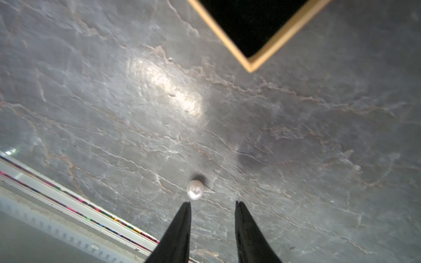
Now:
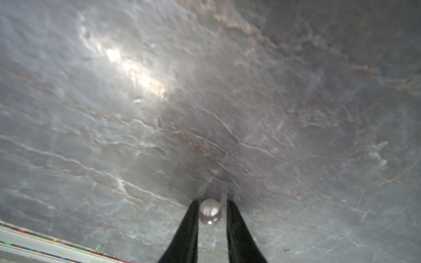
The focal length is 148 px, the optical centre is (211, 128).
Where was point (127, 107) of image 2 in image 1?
[161, 129]
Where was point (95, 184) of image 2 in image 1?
[142, 177]
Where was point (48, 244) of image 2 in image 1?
[111, 221]
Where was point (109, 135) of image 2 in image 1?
[151, 146]
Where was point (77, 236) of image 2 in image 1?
[129, 216]
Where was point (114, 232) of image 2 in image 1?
[153, 215]
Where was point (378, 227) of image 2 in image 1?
[381, 233]
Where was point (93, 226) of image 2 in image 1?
[140, 209]
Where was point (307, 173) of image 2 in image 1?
[290, 175]
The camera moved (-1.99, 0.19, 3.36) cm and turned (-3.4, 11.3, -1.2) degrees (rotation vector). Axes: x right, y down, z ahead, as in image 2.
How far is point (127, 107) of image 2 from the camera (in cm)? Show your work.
Match in image 1: (161, 129)
Lens distortion: small
Corrected for the turn = (161, 129) rotated by (3.4, -11.3, 1.2) degrees = (126, 118)
Parallax in y = 118 − 107 = 11 px
Pixels from centre = 118 − 128 = -10 px
Depth = (focal length × move down − pixels from centre × move ahead) / parallax = (148 × 0.19 − (-10) × 3.36) / 11 = (28.12 − (-33.6)) / 11 = 61.72 / 11 = 5.6 cm
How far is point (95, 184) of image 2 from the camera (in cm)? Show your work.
Match in image 1: (142, 177)
Lens distortion: small
Corrected for the turn = (142, 177) rotated by (3.4, -11.3, 1.2) degrees = (103, 171)
Parallax in y = 171 − 184 = -13 px
Pixels from centre = 171 − 128 = 43 px
Depth = (focal length × move down − pixels from centre × move ahead) / parallax = (148 × 0.19 − 43 × 3.36) / (-13) = (28.12 − 144.48) / (-13) = -116.36 / (-13) = 9.0 cm
